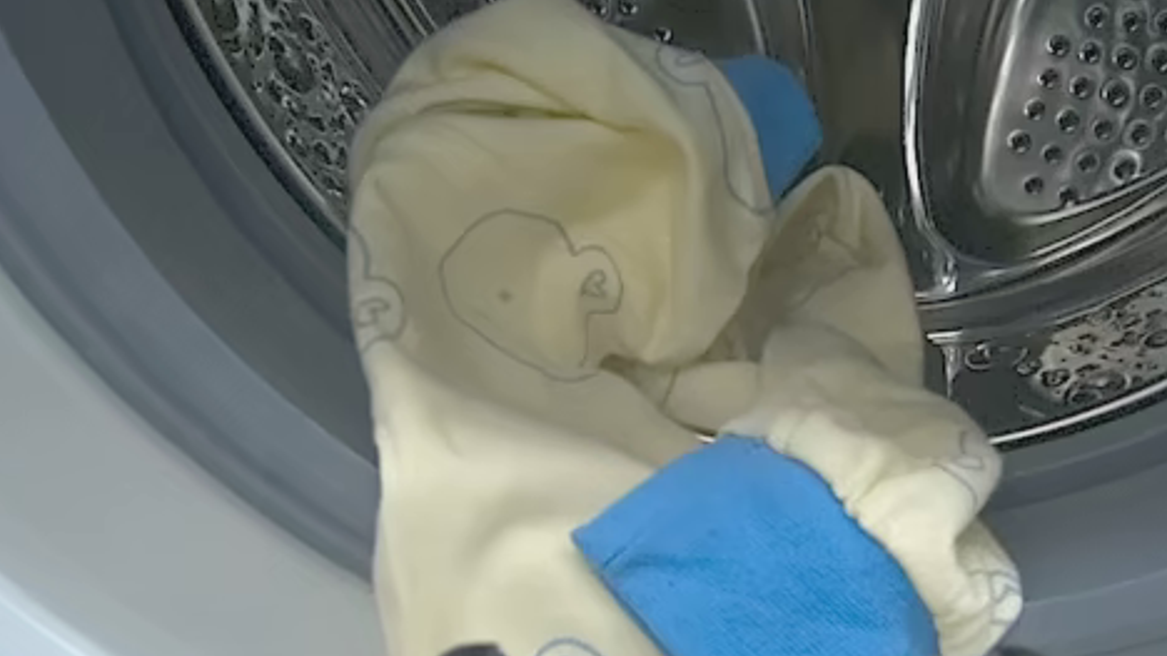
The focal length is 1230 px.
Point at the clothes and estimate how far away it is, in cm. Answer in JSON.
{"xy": [619, 460], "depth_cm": 24.1}
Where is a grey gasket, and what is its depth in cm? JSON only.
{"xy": [143, 360], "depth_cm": 22.3}
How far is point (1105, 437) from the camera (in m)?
0.26
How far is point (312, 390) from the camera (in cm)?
23.5
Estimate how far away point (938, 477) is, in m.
0.22
